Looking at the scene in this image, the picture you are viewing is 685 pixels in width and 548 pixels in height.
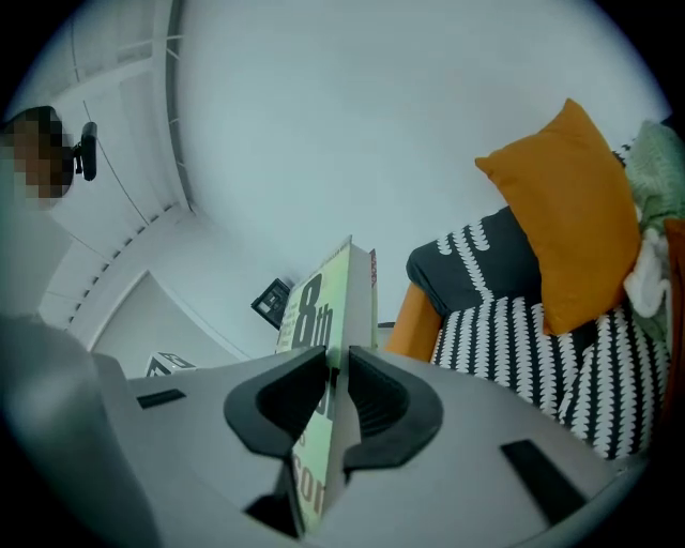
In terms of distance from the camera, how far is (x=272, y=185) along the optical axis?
0.87m

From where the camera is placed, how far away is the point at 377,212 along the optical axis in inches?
26.88

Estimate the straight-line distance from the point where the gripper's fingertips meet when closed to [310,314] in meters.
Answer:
0.04

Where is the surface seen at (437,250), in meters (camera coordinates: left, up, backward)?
(-0.388, 0.086, -0.601)

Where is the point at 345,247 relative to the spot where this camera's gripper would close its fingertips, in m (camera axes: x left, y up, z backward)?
(-0.010, 0.075, -0.040)

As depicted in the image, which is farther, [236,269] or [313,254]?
[236,269]

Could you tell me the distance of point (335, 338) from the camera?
0.374ft

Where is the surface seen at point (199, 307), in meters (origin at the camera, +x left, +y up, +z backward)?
(1.781, -0.447, -1.621)

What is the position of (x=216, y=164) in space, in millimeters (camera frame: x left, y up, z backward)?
(1005, 868, -964)

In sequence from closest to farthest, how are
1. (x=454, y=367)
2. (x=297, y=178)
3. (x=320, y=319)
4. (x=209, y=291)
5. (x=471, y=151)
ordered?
(x=320, y=319) → (x=471, y=151) → (x=454, y=367) → (x=297, y=178) → (x=209, y=291)

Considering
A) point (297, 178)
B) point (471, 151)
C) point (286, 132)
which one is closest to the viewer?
point (471, 151)

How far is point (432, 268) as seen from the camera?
2.078 ft

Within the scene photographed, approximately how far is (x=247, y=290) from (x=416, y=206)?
2084 mm

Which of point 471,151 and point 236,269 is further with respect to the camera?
point 236,269

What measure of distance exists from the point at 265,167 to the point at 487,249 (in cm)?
113.7

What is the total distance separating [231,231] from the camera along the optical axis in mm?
1663

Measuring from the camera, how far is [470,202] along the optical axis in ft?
1.47

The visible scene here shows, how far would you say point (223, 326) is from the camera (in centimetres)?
170.0

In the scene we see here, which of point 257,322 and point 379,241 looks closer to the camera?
point 379,241

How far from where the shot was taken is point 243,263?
196.0 cm

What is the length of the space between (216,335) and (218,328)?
0.326 ft

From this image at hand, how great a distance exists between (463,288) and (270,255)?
159.0 centimetres

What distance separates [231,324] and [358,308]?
7.319ft

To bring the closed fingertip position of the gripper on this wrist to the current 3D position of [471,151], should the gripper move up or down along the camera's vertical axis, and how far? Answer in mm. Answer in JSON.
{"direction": "up", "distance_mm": 419}

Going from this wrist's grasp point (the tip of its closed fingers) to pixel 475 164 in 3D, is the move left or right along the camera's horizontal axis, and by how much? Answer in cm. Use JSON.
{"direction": "right", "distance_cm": 36.4}

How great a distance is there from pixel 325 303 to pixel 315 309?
0.045 feet

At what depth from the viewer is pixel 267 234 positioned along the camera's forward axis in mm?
1306
